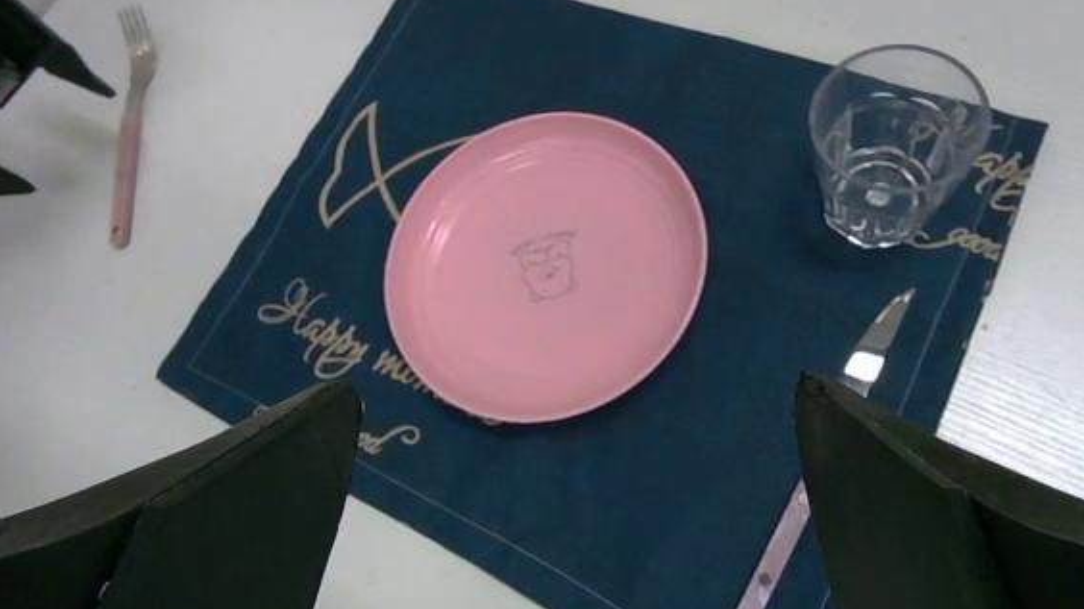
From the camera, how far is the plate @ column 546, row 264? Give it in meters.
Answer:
0.474 m
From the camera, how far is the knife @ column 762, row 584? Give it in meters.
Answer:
0.386 m
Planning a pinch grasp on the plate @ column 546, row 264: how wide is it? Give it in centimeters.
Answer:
19.8 cm
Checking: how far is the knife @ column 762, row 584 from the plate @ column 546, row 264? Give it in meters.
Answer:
0.222 m
